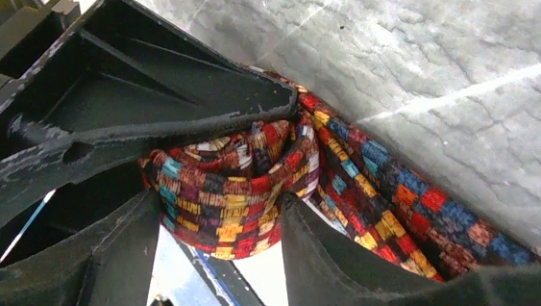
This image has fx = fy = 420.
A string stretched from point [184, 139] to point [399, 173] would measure 7 cm.
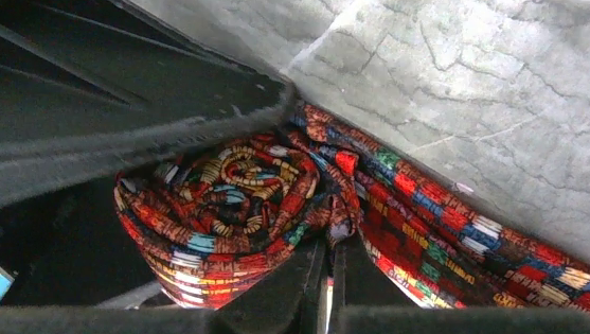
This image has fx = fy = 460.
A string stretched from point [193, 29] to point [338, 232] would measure 7 cm.
